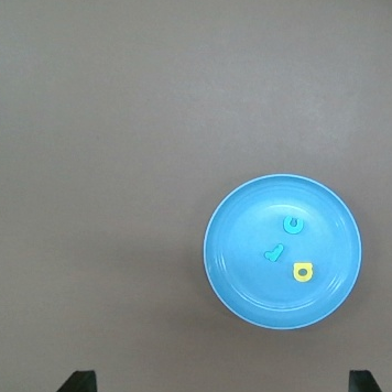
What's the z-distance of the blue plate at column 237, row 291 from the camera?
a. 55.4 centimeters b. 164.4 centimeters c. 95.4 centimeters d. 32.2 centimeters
a.
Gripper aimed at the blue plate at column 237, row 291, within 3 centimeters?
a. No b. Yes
a.
